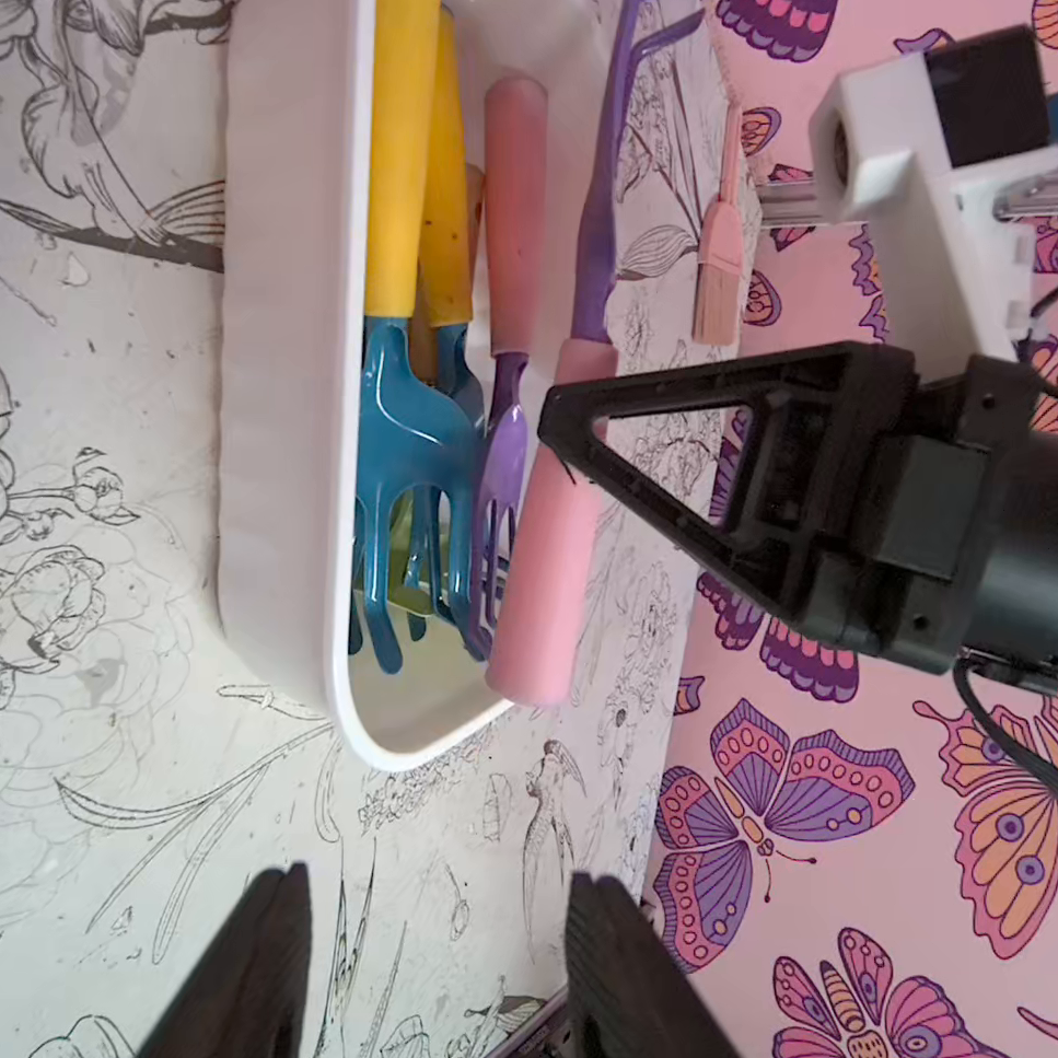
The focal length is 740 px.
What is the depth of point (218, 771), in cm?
25.2
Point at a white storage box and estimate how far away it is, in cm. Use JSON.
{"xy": [307, 10], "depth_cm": 18.5}
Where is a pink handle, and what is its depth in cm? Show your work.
Location: (519, 96)
Opposite edges: (515, 76), (515, 351)
Apparent size = 351 - 76 = 275 px
Real size: about 10.2 cm
Depth = focal length * real size / apparent size = 740 * 10.2 / 275 = 27.4 cm
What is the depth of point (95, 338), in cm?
19.7
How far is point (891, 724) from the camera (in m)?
0.68
